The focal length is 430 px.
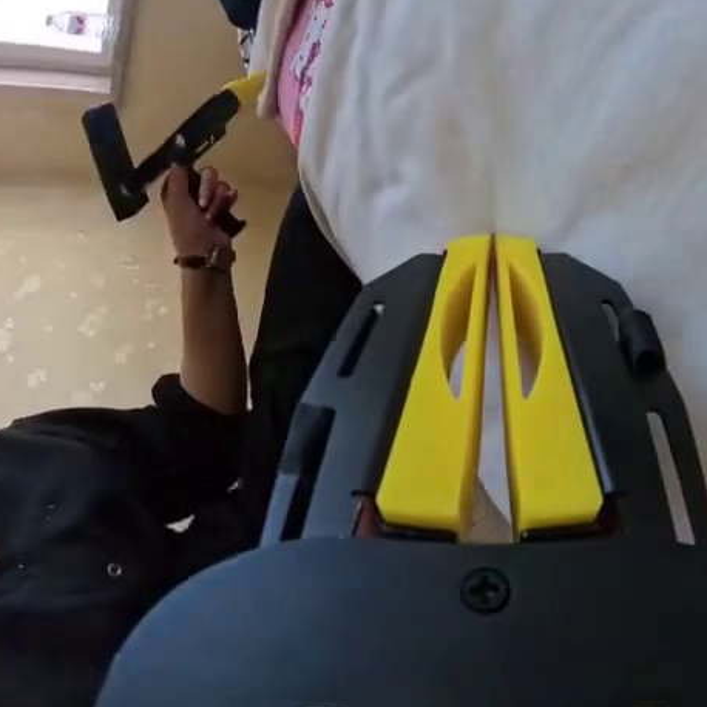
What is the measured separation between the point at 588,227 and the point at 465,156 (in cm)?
6.3

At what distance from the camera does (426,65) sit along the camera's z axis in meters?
0.157

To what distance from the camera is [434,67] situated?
0.505 feet

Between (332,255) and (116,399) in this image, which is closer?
(332,255)

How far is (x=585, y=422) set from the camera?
6.8cm

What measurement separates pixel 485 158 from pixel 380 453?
0.117 meters

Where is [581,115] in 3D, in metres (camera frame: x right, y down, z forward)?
(0.064, -0.068, 0.099)

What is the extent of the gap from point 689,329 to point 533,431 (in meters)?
0.058

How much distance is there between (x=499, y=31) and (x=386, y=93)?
3.06 inches

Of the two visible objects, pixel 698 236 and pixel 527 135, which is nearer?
pixel 698 236

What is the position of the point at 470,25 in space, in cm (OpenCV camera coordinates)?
(3.8, -12.5, 13.1)

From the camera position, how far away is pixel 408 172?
0.184 meters

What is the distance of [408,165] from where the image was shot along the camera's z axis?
7.19 inches

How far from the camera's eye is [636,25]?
0.075 m

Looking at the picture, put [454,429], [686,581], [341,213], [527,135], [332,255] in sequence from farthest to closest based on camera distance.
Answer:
1. [332,255]
2. [341,213]
3. [527,135]
4. [454,429]
5. [686,581]

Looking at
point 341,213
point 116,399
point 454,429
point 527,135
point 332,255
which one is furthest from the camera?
point 116,399

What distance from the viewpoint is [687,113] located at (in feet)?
0.231

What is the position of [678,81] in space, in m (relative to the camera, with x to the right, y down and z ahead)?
(0.076, -0.064, 0.069)

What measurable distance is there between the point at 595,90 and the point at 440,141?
2.97 inches

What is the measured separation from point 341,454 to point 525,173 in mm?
107

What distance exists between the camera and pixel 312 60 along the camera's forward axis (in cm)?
29.5

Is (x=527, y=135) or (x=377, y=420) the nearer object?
(x=377, y=420)

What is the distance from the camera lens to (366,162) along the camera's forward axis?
216 millimetres
